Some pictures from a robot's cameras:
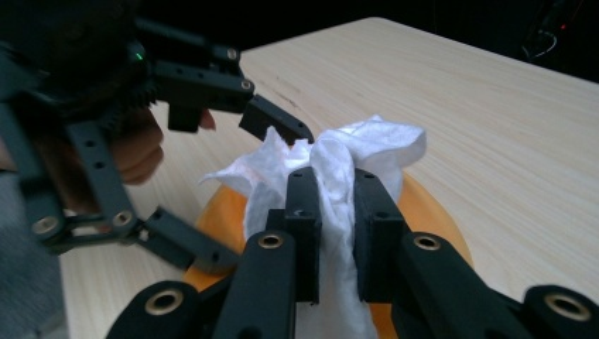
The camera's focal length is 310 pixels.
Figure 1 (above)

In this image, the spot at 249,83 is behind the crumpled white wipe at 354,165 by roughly 7.1 centimetres.
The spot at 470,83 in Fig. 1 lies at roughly 40.4 centimetres from the camera.
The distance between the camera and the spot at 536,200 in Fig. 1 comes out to 25.2 centimetres.
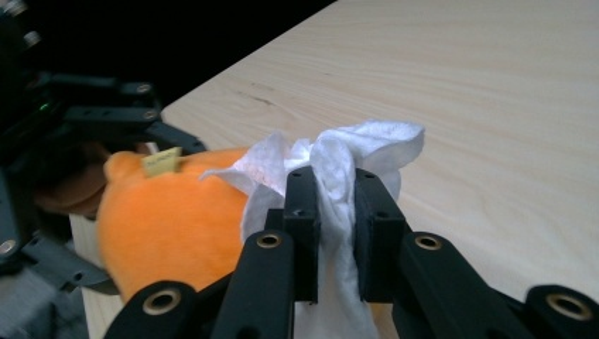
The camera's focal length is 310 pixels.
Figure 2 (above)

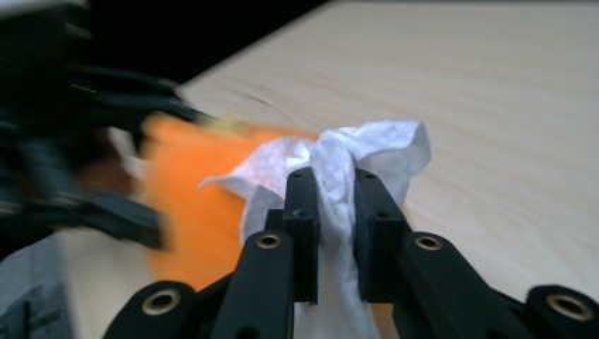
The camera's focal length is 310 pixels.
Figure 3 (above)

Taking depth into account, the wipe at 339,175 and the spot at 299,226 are 2.7 centimetres apart.
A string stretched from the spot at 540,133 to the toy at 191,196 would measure 25.6 centimetres.
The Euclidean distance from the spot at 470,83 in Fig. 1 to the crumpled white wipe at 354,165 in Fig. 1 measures 38.9 centimetres.
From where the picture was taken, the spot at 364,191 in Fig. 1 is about 8.3 centimetres away.
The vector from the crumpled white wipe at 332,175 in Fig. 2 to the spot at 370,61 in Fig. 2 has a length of 33.5 centimetres.
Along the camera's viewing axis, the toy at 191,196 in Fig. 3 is 11.8 centimetres out.
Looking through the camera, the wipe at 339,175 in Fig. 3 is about 9.3 centimetres away.
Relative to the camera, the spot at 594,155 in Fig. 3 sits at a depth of 20.6 centimetres.
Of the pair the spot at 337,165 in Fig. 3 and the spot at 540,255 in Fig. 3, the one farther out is the spot at 540,255 in Fig. 3.
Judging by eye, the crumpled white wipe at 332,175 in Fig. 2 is 9.3 centimetres from the camera.
